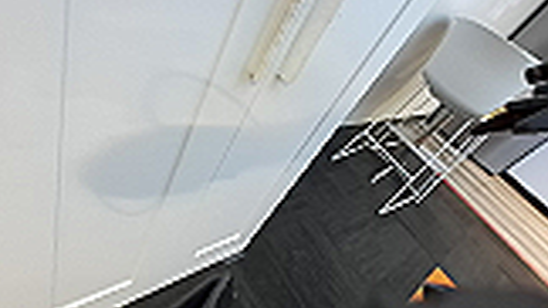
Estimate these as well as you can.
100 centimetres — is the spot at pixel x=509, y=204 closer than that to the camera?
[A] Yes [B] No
B
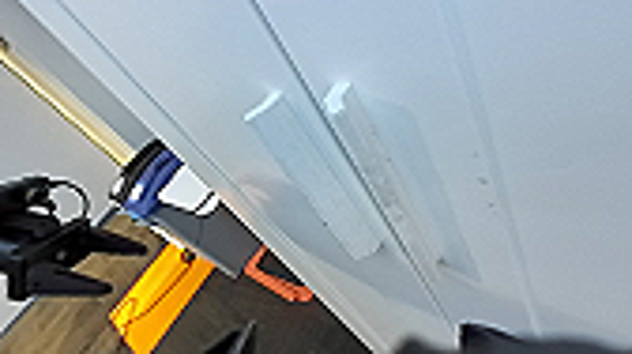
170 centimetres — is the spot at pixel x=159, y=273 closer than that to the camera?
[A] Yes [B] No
B
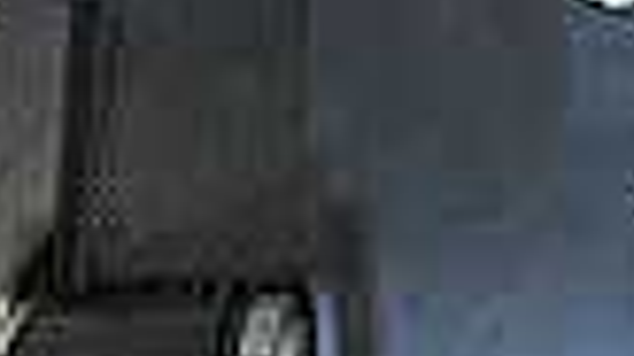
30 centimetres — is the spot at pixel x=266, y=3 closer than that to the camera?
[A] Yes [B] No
B
